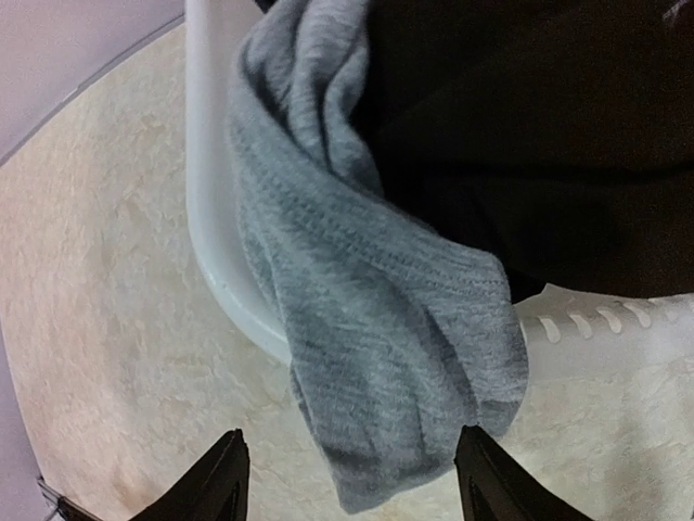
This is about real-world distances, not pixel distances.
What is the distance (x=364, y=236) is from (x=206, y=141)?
110mm

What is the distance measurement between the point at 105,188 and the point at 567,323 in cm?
47.5

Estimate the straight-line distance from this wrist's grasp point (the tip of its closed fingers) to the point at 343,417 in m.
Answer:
0.010

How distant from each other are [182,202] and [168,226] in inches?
1.20

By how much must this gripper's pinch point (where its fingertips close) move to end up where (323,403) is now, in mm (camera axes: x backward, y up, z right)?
(-7, 12, -8)

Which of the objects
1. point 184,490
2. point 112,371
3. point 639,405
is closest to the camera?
point 184,490

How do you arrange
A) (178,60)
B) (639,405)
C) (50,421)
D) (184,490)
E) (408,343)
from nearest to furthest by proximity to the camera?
1. (184,490)
2. (408,343)
3. (639,405)
4. (178,60)
5. (50,421)

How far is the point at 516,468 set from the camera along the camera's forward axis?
2.64 inches

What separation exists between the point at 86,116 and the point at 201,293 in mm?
330

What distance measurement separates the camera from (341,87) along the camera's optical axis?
83 mm

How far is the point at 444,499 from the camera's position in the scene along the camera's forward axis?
0.267 metres

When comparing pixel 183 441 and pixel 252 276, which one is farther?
pixel 183 441

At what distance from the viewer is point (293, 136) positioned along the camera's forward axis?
84 millimetres

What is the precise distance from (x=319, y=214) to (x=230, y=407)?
30.6 cm

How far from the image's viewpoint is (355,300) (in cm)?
9.6

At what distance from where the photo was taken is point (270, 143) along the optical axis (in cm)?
8.5

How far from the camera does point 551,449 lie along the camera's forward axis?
23.9cm

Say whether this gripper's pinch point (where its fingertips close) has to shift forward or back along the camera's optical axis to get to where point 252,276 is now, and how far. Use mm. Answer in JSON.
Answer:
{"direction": "forward", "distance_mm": 53}

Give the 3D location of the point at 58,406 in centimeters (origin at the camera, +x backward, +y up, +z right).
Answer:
(-45.9, -25.0, -49.4)

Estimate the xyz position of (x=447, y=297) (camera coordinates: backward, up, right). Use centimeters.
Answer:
(-10.1, -1.1, 2.8)

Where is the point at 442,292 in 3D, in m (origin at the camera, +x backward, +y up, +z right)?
(-0.101, -0.009, 0.026)

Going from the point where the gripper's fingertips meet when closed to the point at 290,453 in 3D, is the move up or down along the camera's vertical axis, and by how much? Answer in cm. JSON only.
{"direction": "down", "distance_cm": 12.8}

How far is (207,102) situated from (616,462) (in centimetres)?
38.6

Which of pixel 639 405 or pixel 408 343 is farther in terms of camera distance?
pixel 639 405

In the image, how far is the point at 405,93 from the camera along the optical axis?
91 mm

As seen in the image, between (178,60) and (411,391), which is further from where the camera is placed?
(178,60)

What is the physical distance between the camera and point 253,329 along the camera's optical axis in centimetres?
14.4
